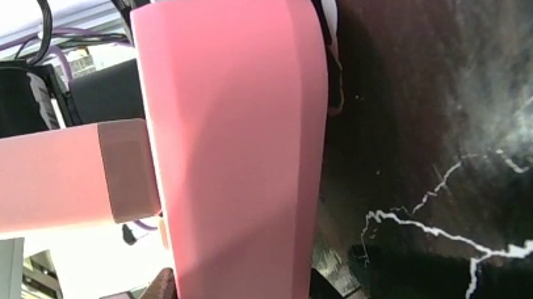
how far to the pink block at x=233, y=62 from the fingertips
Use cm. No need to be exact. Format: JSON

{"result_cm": 8}

